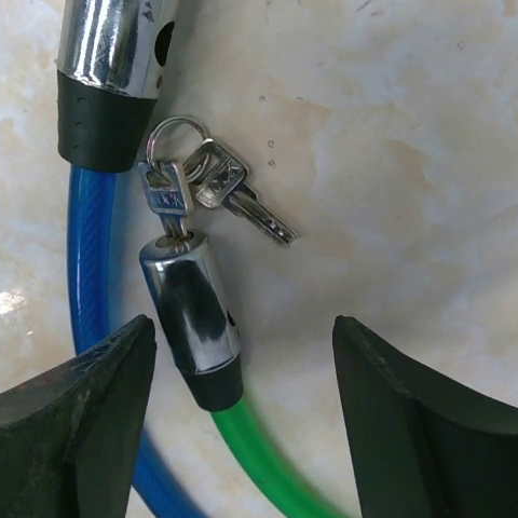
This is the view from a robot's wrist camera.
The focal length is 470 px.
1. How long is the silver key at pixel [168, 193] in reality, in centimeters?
2.3 centimeters
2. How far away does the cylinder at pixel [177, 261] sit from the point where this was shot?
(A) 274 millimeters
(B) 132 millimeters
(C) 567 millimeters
(B) 132 millimeters
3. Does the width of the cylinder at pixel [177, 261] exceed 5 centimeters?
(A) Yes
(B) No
(B) No
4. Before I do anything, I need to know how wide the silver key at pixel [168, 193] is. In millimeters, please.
13 millimeters
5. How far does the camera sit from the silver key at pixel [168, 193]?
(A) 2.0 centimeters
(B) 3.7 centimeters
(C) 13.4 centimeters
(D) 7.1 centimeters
(C) 13.4 centimeters
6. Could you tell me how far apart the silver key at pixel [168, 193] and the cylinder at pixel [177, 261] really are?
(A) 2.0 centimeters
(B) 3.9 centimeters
(A) 2.0 centimeters
